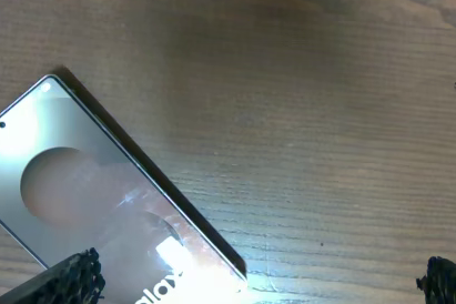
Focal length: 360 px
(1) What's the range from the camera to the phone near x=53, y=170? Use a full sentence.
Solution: The estimated depth of the phone from the camera is 7.8 inches.
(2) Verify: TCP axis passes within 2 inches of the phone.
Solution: No
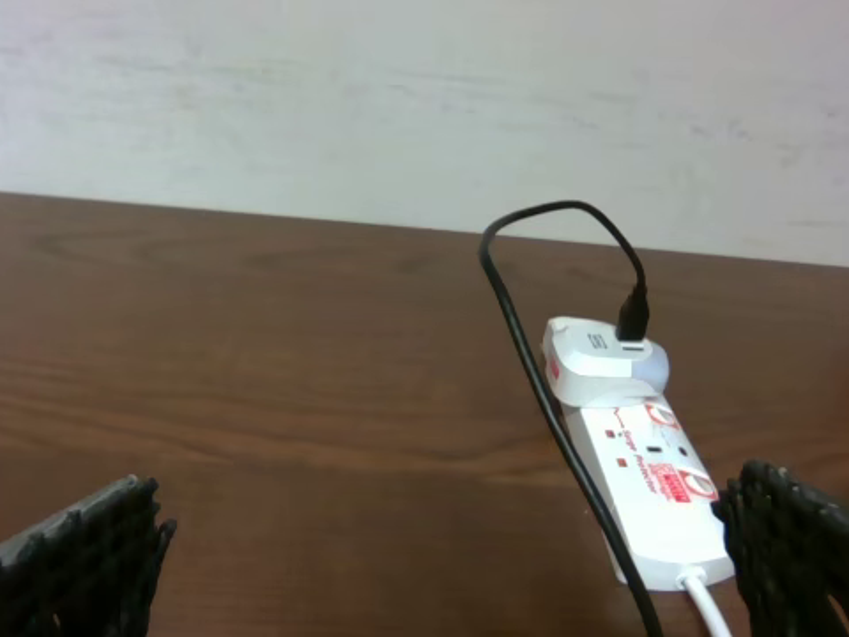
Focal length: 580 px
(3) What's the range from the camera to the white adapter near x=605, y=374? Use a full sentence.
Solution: The estimated depth of the white adapter near x=605, y=374 from the camera is 13.5 inches.
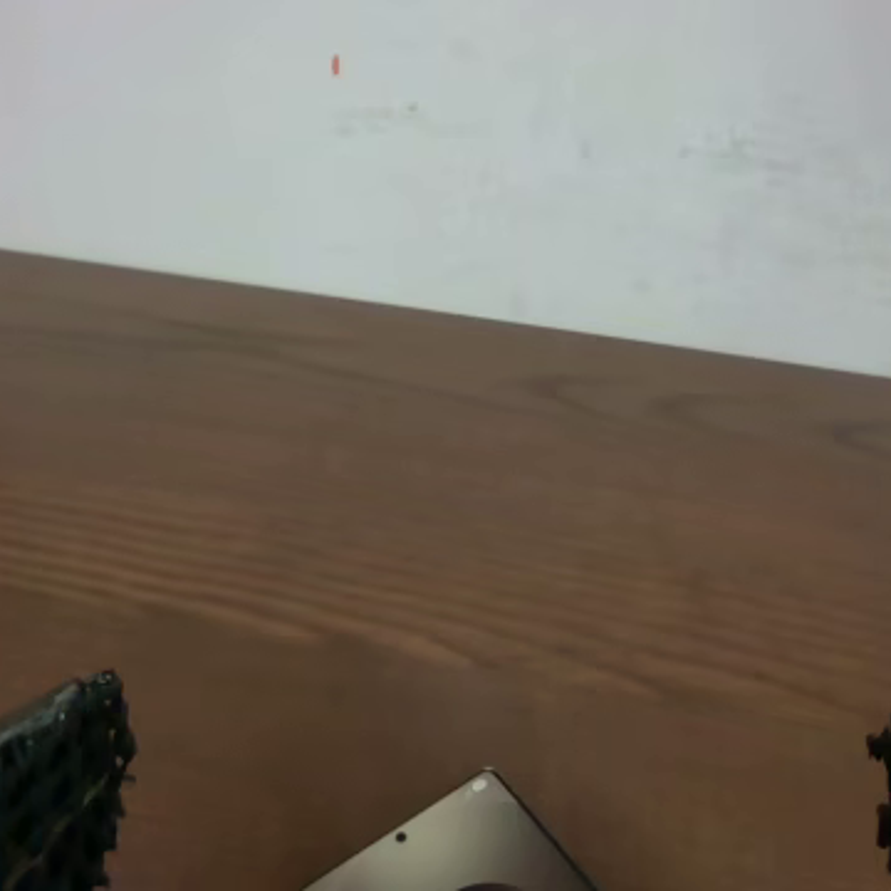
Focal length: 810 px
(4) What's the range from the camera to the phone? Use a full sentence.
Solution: The estimated depth of the phone from the camera is 9.8 inches.
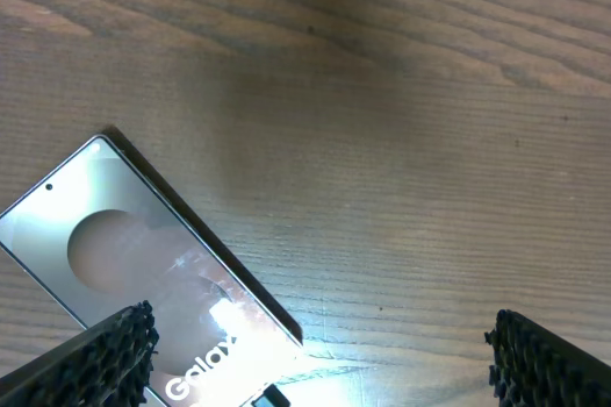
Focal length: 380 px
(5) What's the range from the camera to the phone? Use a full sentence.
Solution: The estimated depth of the phone from the camera is 7.8 inches.
